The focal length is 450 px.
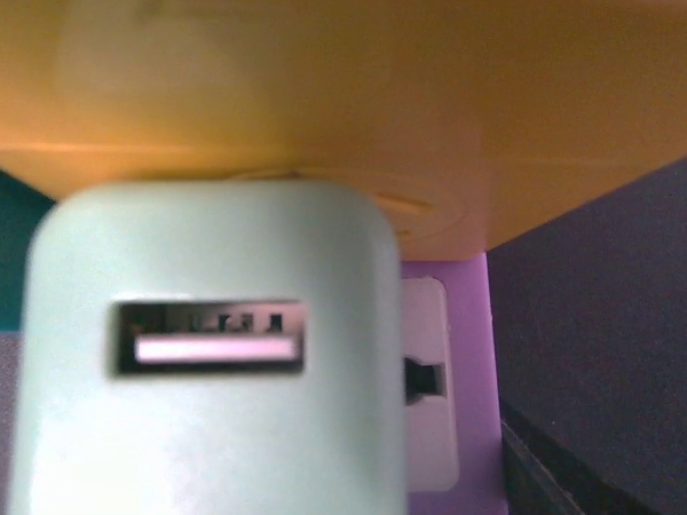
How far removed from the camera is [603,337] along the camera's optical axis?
103 mm

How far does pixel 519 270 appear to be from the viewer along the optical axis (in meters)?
0.106

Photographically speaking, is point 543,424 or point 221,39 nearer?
point 221,39

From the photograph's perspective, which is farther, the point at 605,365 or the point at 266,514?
the point at 605,365

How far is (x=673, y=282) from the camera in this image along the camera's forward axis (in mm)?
106

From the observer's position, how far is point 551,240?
107mm

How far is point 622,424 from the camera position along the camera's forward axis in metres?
0.100

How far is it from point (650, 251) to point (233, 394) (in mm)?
108

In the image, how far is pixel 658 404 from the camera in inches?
3.97

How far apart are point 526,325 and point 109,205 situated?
9.1 centimetres

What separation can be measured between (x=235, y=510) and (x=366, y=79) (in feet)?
0.128

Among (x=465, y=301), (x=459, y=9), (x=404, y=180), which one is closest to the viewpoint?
(x=459, y=9)

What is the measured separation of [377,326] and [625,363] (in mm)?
86

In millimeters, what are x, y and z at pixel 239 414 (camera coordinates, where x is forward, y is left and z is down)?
(41, 10, 15)

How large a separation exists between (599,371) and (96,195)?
0.348 feet

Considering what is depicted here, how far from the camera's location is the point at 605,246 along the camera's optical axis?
0.352ft

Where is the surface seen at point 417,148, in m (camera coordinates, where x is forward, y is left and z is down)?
(0.047, -0.008, -0.011)

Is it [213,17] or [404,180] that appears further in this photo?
[404,180]

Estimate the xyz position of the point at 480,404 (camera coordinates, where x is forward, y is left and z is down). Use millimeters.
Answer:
(79, -24, 26)

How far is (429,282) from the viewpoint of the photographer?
8.2cm

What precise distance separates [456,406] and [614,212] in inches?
2.58

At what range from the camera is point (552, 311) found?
104mm

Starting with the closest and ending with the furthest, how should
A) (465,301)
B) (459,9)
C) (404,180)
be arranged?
(459,9), (404,180), (465,301)
